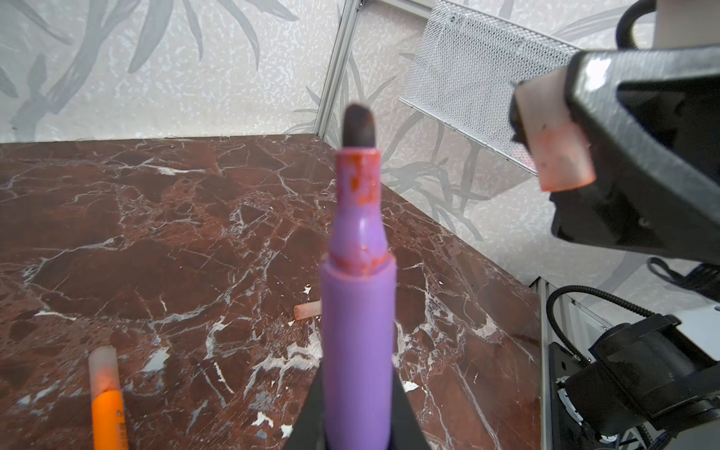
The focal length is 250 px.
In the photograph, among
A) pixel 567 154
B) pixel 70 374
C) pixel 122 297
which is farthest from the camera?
pixel 122 297

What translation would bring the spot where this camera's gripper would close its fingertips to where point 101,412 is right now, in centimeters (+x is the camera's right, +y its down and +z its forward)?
(-17.5, 6.9, 7.8)

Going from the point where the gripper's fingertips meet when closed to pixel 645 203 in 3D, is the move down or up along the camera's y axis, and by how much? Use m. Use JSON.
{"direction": "up", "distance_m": 0.057}

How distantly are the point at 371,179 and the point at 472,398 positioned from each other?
349 mm

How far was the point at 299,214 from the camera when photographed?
44.4cm

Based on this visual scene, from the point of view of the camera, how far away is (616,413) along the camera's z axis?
0.289 metres

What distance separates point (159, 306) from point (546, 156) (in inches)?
12.71

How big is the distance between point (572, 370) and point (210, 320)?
49.9cm

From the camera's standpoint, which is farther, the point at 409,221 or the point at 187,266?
the point at 409,221

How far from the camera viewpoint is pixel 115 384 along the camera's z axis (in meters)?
0.187

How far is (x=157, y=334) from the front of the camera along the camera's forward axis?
0.230 metres

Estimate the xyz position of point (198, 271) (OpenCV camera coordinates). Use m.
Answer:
(-0.186, 0.052, 0.292)

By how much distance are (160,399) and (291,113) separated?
0.673m

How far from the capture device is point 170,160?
42.3cm

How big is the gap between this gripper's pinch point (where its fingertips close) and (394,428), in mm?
40

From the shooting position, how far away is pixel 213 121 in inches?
22.01

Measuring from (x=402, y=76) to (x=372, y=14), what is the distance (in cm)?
16.9

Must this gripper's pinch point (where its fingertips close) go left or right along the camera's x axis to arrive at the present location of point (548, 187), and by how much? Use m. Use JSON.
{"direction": "right", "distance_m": 0.069}

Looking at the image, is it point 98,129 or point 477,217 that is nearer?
point 98,129

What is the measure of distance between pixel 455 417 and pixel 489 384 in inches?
12.73

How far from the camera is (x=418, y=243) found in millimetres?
520

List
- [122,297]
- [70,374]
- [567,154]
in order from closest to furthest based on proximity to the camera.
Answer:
[567,154]
[70,374]
[122,297]

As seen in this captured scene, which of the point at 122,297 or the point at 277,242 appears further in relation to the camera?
the point at 277,242

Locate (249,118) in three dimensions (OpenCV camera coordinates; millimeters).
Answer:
(-271, -245, 625)

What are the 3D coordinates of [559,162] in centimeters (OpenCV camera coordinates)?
(6.7, -1.9, 8.5)

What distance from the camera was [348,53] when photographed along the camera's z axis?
717 millimetres

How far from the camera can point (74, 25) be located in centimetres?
34.7
